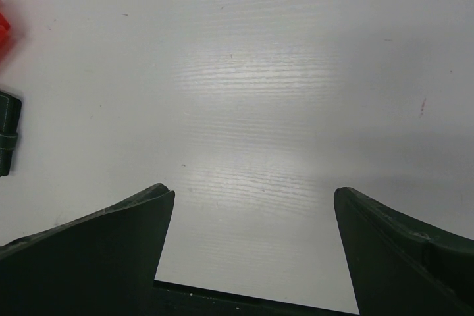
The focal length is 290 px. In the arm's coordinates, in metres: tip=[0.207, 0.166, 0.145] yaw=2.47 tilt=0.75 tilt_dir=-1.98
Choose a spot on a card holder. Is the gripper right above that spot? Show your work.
Card holder: pixel (0, 105)
Going straight down, the gripper lands at: (287, 154)
Gap right in the image ≈ -0.336 m
Gap up in the image ≈ 0.047 m
Image right, in the arm's axes = (cos(yaw), sin(yaw)) = (cos(2.47), sin(2.47)) = (-0.783, 0.622)
Image up, in the arm's axes = (-sin(yaw), cos(yaw)) = (-0.622, -0.783)
Move = gap right * image right + gap up * image up = -0.336 * (-0.783, 0.622) + 0.047 * (-0.622, -0.783) = (0.234, -0.246) m
New position = tip + move = (0.207, 0.166) + (0.234, -0.246) = (0.441, -0.080) m
Length of the move = sqrt(0.234^2 + (-0.246)^2) = 0.340 m
Lined up (within 0.02 m)? 0.340 >= 0.02, so no
